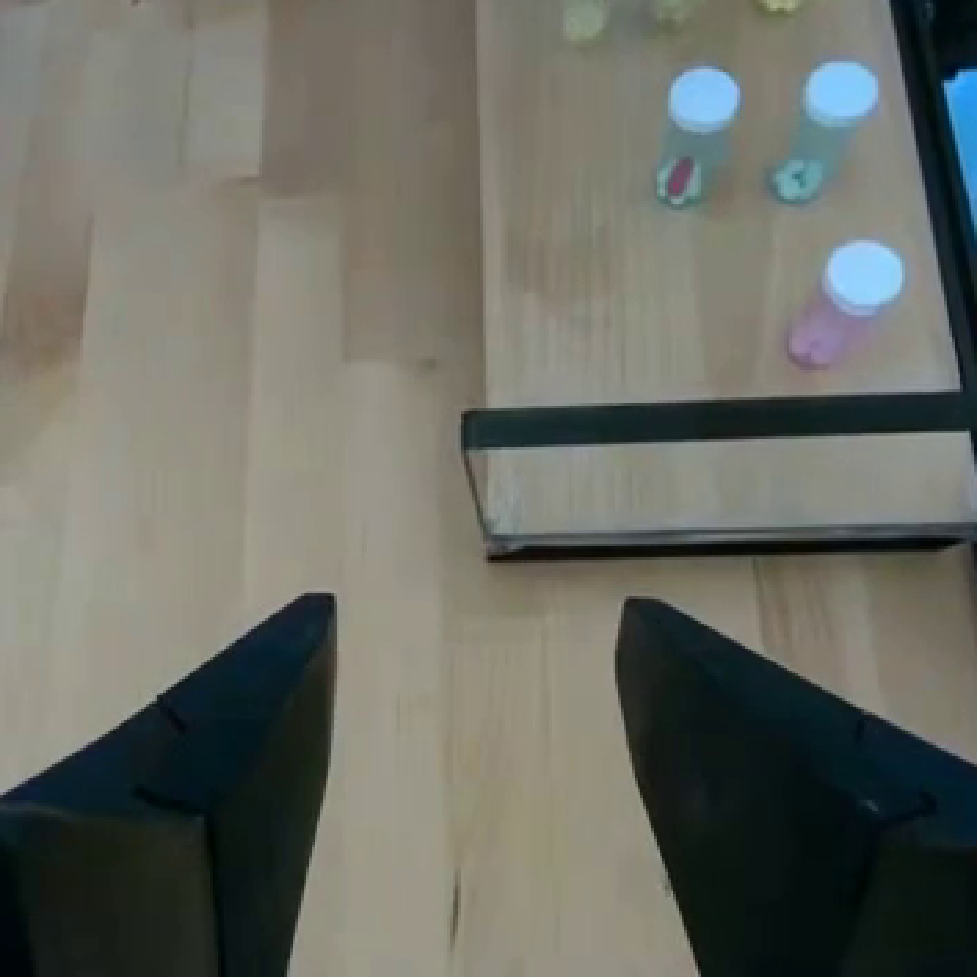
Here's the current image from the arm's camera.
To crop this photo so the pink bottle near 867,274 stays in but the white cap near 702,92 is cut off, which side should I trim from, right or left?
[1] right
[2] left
2

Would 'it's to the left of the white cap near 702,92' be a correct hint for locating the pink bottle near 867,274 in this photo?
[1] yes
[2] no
2

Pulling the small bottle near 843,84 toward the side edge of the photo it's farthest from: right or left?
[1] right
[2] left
2

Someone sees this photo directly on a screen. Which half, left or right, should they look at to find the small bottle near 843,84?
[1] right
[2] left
1

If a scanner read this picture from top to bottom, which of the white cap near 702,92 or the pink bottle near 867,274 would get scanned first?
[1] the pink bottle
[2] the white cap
2

